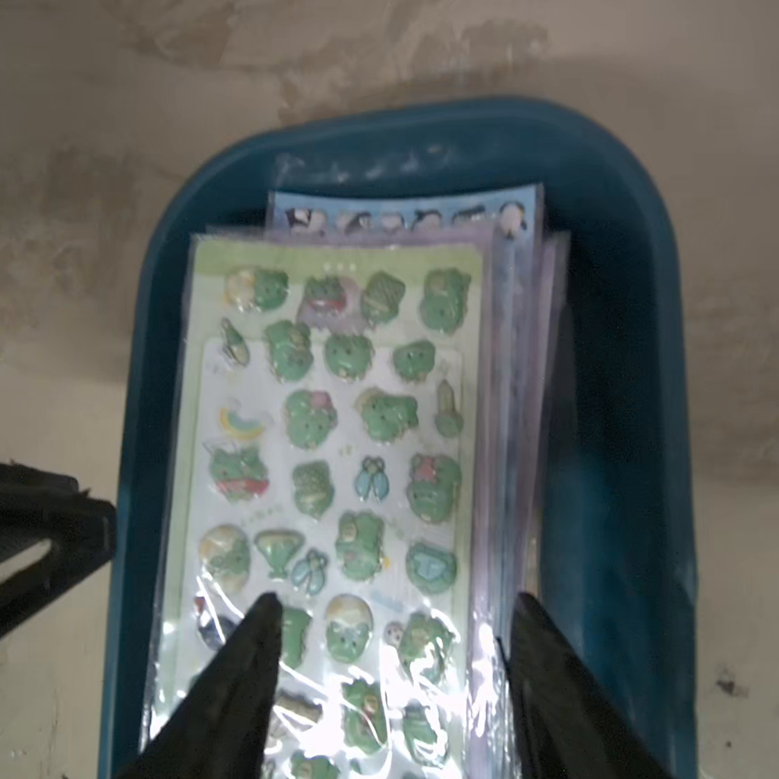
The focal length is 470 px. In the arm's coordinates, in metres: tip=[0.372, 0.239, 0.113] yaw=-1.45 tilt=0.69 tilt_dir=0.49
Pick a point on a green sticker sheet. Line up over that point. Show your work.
Green sticker sheet: pixel (323, 451)
Where the gripper would land: (446, 572)
Error right in the image ≈ -0.040 m
Error up in the image ≈ 0.034 m
Image right, in the arm's axes = (cos(yaw), sin(yaw)) = (cos(-1.45), sin(-1.45)) = (0.121, -0.993)
Image up, in the arm's axes = (-sin(yaw), cos(yaw)) = (0.993, 0.121)
Move = error right × image right + error up × image up = -0.040 × (0.121, -0.993) + 0.034 × (0.993, 0.121) = (0.029, 0.044) m
Target = tip + move = (0.372, 0.239) + (0.029, 0.044) = (0.401, 0.283) m
Distance to move = √(0.029² + 0.044²) = 0.053 m
Lined up before moving (within 0.02 m)? 0.053 ≥ 0.02, so no
